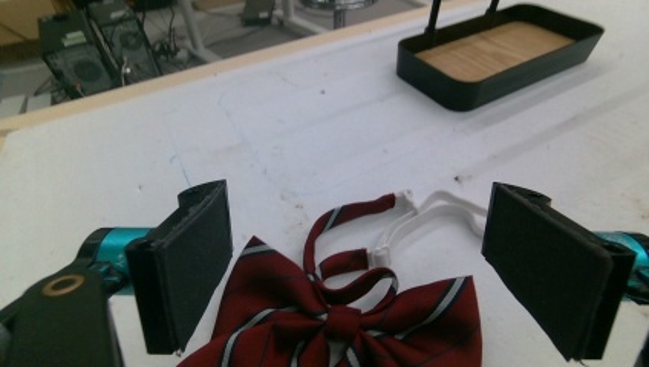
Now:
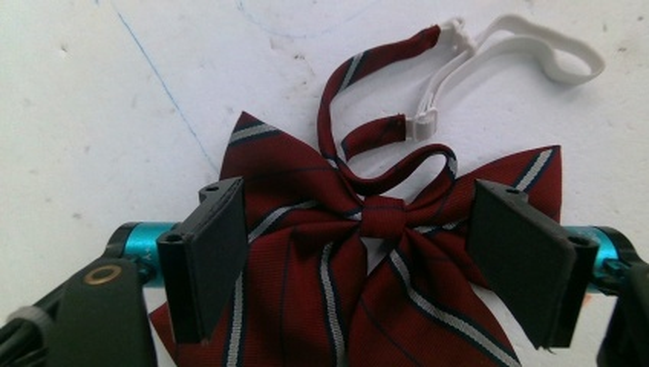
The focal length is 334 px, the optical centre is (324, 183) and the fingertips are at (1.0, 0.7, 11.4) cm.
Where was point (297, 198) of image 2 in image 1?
[281, 302]
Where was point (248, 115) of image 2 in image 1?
[256, 238]
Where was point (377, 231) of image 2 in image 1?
[337, 329]
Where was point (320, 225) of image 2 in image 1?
[295, 322]
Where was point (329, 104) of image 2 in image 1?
[315, 239]
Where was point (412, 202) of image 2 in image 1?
[366, 311]
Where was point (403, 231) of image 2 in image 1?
[357, 332]
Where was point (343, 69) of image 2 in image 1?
[327, 216]
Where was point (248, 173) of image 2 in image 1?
[248, 278]
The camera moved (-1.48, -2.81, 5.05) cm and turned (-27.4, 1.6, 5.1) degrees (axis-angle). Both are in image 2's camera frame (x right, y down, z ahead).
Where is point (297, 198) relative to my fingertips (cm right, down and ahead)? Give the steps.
In image 1: (281, 302)
Lens distortion: small
With the camera's turn undone = (281, 302) rotated by (27.4, -1.6, -5.1) degrees = (277, 141)
Parallax in y = 141 - 198 = -57 px
Pixels from centre = 141 - 183 = -42 px
Depth = (focal length · move down - pixels from centre · move ahead) / parallax = (334 · (-2.81) - (-42) · 5.05) / (-57) = (-938.54 - (-212.1)) / (-57) = -726.44 / (-57) = 12.7 cm
Right of the camera = (x - centre x) · depth / focal length = (297 - 324) · 12.7 / 334 = -1.0 cm
Down from the camera = (y - centre y) · depth / focal length = (198 - 183) · 12.7 / 334 = 0.6 cm
From the fingertips = (right, down, depth) - fingertips = (-1.0, 0.6, 12.7) - (1.0, 0.7, 11.4) = (-2.0, -0.1, 1.3) cm
Between the fingers? maybe
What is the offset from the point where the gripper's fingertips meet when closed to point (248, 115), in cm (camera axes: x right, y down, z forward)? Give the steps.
In image 1: (256, 238)
Lens distortion: small
With the camera's turn undone = (256, 238) rotated by (27.4, -1.6, -5.1) degrees = (242, 81)
Parallax in y = 81 - 115 = -34 px
Pixels from centre = 81 - 183 = -102 px
Depth = (focal length · move down - pixels from centre · move ahead) / parallax = (334 · (-2.81) - (-102) · 5.05) / (-34) = (-938.54 - (-515.1)) / (-34) = -423.44 / (-34) = 12.5 cm
Right of the camera = (x - centre x) · depth / focal length = (248 - 324) · 12.5 / 334 = -2.8 cm
Down from the camera = (y - centre y) · depth / focal length = (115 - 183) · 12.5 / 334 = -2.5 cm
From the fingertips = (right, down, depth) - fingertips = (-2.8, -2.5, 12.5) - (1.0, 0.7, 11.4) = (-3.8, -3.2, 1.1) cm
Between the fingers? no
